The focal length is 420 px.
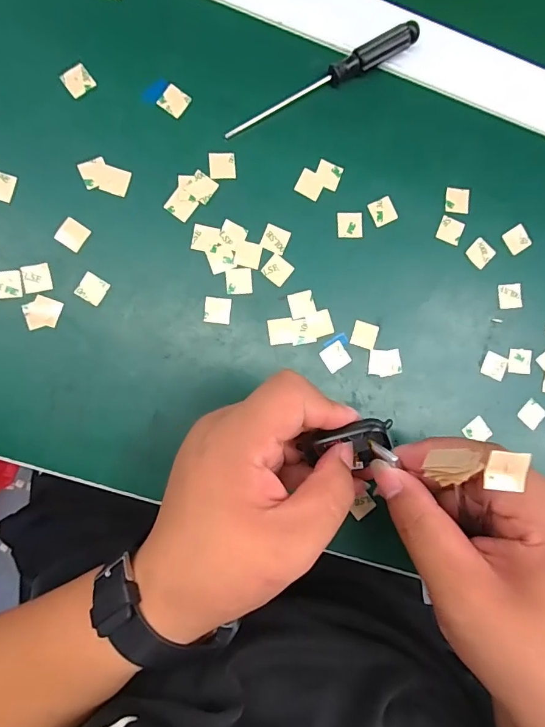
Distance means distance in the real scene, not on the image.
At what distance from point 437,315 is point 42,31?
29.0 cm

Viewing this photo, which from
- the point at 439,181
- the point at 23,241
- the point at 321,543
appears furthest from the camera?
the point at 439,181

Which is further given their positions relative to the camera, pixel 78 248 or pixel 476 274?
pixel 476 274

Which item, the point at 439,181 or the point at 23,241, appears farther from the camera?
the point at 439,181

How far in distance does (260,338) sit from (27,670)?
21.9 centimetres

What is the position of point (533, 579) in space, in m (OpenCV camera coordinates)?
(0.102, 0.084, 0.163)

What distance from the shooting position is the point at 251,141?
0.26 metres

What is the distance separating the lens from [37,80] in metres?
0.25

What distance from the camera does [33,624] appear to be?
23.1 centimetres

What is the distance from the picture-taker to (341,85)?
265 mm

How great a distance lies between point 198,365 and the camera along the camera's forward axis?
25.2cm

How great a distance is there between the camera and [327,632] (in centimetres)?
25.5

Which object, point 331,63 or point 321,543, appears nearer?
point 321,543

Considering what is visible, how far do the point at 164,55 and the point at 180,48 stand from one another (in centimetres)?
1.1

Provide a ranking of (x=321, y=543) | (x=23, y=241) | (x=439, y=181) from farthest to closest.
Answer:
(x=439, y=181) > (x=23, y=241) > (x=321, y=543)

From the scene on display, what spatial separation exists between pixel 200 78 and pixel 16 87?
10.5 cm

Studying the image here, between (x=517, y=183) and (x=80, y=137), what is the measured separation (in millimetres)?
273

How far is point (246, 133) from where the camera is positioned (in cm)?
26.1

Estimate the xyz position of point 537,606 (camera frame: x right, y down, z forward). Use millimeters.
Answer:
(103, 94, 162)

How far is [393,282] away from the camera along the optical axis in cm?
26.9

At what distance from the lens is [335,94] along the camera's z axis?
0.867 ft

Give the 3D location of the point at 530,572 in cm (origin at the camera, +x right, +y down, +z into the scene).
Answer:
(10.1, 8.2, 16.4)

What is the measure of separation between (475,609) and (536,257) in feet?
0.72
